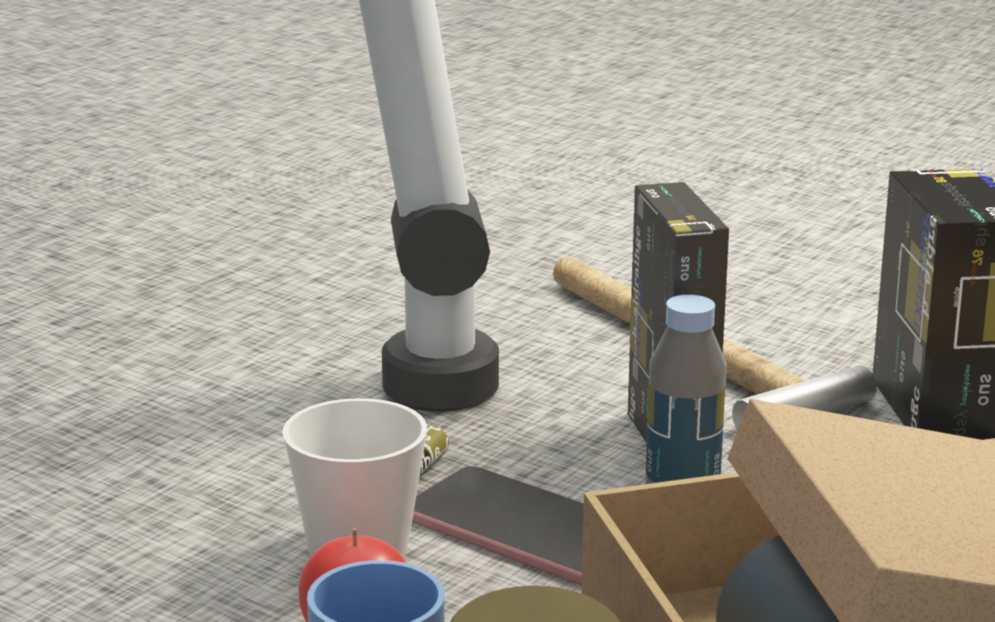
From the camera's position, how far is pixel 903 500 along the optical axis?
1008 millimetres

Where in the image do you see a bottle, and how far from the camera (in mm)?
(686, 395), 1229 mm

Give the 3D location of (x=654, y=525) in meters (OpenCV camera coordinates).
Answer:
(0.091, 0.124, 1.138)

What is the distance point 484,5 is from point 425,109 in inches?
47.37

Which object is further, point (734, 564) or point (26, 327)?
point (26, 327)

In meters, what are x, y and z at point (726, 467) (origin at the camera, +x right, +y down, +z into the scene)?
(0.153, 0.105, 1.316)

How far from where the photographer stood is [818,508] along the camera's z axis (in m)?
0.99

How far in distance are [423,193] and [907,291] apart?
0.34 metres

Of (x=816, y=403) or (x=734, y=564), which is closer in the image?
(x=734, y=564)

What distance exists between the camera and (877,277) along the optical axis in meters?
1.64

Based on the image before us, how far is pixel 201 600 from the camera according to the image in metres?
1.16

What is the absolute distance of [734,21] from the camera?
2.43 meters

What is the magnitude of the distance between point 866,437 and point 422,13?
0.43 m

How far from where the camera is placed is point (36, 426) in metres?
1.37

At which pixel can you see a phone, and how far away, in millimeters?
[507, 519], 1231 millimeters

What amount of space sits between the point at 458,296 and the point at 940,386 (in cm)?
33.6

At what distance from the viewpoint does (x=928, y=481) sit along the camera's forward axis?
1.04 metres

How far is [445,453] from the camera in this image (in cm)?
133.4
